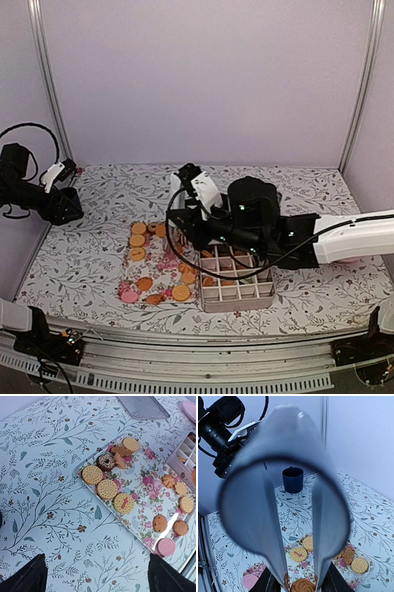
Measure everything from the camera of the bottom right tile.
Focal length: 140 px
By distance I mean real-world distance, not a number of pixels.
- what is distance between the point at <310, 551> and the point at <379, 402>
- 60.7 cm.
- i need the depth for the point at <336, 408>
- 59.3 cm.
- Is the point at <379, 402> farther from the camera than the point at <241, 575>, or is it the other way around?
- The point at <379, 402>.
